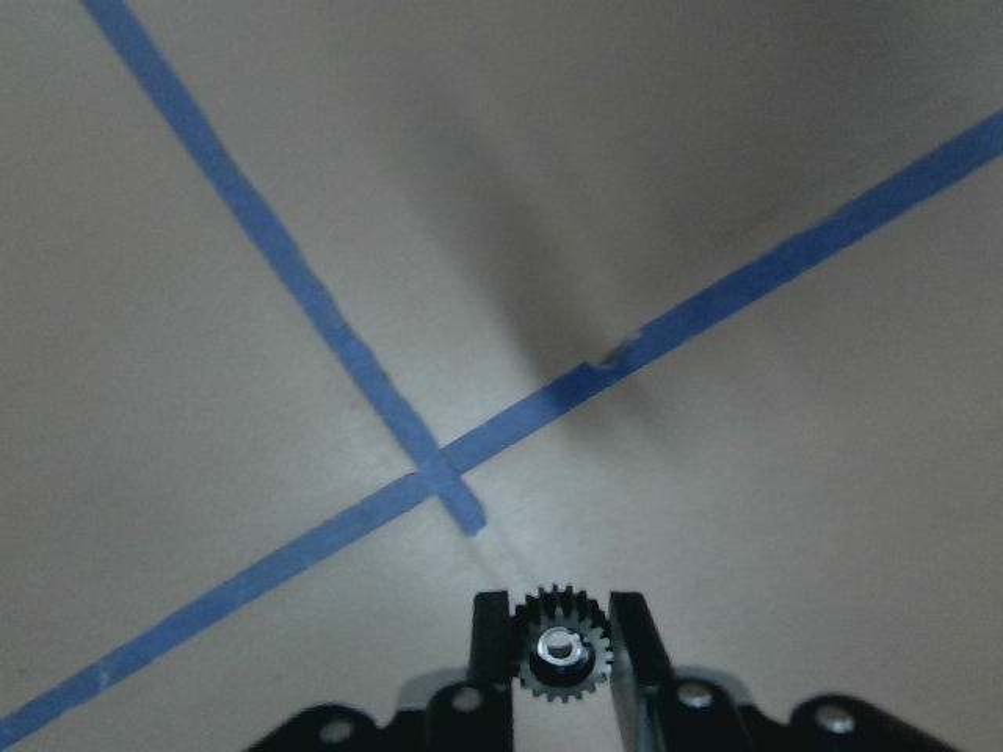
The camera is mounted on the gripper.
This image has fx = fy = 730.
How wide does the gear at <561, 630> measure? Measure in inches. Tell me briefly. The real width of the gear at <561, 630> is roughly 0.7 inches.
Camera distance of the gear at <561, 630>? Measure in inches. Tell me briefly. The distance between the lens and the gear at <561, 630> is 5.8 inches.
